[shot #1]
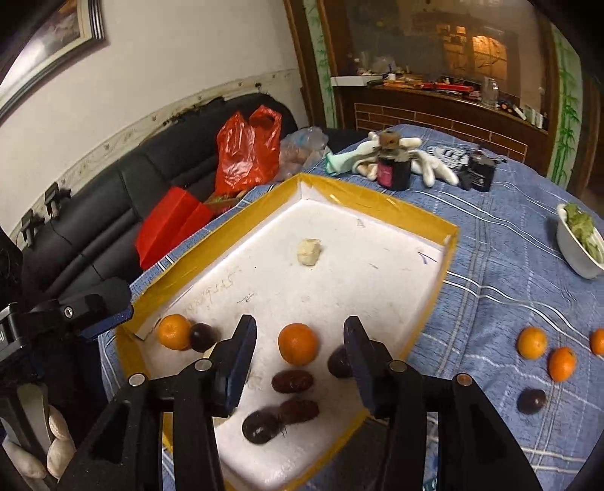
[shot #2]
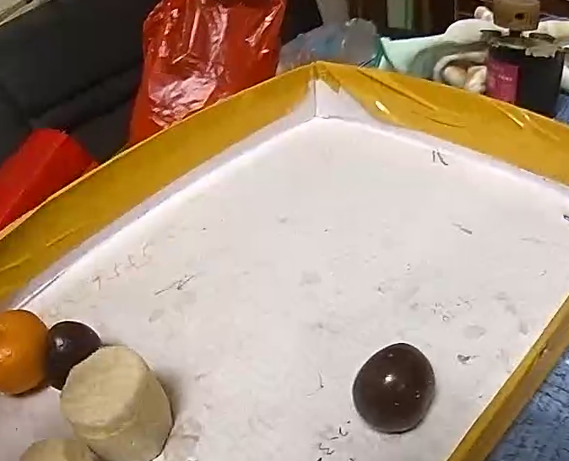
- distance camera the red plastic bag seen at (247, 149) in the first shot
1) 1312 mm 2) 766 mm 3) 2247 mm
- 2
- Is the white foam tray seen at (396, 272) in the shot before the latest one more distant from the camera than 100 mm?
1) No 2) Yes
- 2
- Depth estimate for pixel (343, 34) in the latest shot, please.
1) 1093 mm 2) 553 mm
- 1
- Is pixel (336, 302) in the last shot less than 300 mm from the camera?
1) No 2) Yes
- 2
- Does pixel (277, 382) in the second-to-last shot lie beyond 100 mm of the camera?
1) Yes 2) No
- 1
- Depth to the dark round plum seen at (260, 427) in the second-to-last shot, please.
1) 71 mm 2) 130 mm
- 2
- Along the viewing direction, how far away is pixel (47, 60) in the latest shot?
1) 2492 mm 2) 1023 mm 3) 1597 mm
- 2
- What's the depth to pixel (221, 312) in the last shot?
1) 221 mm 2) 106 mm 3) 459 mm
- 1
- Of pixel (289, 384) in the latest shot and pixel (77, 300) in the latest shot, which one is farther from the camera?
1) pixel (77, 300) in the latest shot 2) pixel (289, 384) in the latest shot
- 1
